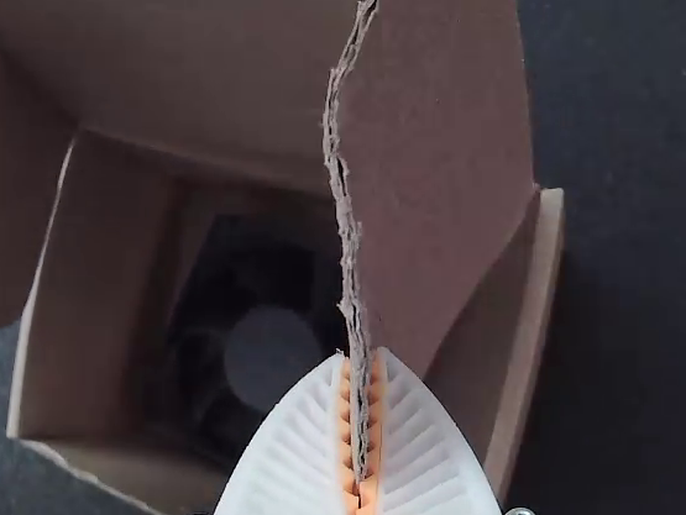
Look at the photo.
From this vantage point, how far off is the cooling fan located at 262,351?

282 mm.

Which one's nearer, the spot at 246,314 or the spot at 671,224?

The spot at 671,224.

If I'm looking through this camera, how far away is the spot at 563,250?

258 mm.

